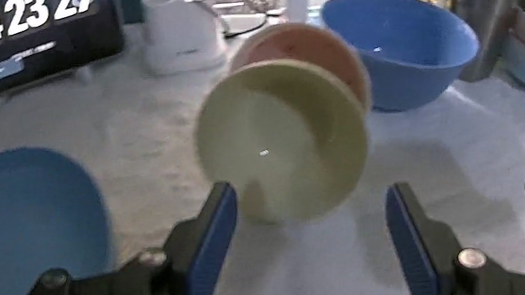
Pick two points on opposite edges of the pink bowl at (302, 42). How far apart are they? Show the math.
Real size ≈ 10.2 cm
Edges: (246, 41), (368, 77)
Size in the image = √((368 − 246)² + (77 − 41)²) = 127 px
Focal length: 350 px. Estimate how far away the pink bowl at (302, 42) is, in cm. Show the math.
Distance from the camera = focal length × real size ÷ size in the image = 350 × 10.2 ÷ 127 = 28.1 cm
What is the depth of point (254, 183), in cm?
26.6
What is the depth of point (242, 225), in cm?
25.1
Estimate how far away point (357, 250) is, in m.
0.240
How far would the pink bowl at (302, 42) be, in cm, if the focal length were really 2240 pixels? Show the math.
Distance from the camera = focal length × real size ÷ size in the image = 2240 × 10.2 ÷ 127 = 179.9 cm
